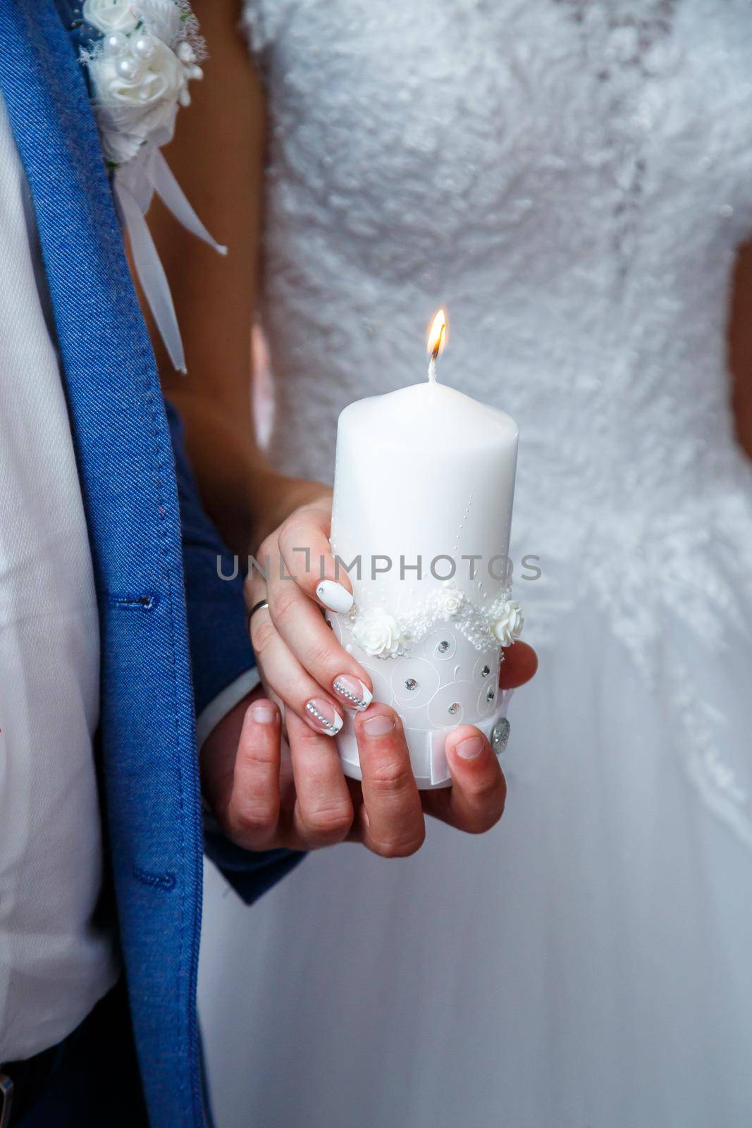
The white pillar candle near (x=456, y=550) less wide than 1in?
no
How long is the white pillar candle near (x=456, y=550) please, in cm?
~17.2cm
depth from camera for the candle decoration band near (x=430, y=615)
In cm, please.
~46.9cm
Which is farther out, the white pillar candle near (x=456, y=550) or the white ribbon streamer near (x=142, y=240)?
the white ribbon streamer
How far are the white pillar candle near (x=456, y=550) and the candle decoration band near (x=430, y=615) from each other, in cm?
~2.7cm
